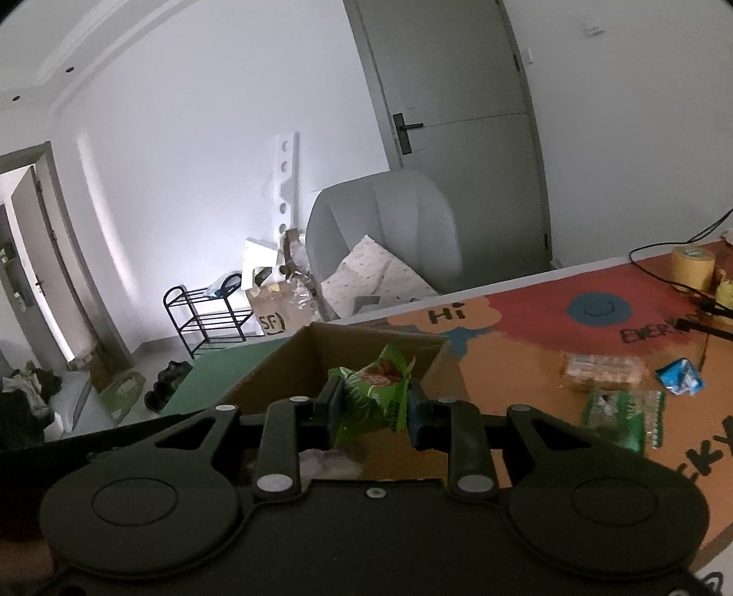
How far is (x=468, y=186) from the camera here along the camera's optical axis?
179.4cm

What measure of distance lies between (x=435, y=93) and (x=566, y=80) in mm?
727

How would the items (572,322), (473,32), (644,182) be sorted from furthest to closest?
(473,32) > (644,182) > (572,322)

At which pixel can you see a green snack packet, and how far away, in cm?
(374, 394), 12.1 cm

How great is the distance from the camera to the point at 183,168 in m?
1.79

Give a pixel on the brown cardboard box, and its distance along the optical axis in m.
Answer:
[293, 361], 0.316 m

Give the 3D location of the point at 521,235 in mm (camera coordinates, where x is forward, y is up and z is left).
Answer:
(1900, 405, -870)

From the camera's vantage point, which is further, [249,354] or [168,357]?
[168,357]

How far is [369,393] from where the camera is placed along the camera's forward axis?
0.399ft

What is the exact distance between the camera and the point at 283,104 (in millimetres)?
1632

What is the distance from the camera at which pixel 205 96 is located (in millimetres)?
1595

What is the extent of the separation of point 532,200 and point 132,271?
110.69 inches

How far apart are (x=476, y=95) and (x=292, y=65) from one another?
1.03m

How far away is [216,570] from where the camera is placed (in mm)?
33

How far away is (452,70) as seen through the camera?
4.951ft

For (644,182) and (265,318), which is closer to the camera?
(644,182)

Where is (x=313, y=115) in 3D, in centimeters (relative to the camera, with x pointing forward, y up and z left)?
(165.9, 102.8, 34.3)

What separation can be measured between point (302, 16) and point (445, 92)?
940 mm

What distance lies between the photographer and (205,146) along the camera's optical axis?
1730 millimetres

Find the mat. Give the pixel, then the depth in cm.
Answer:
(526, 339), 38.5 cm
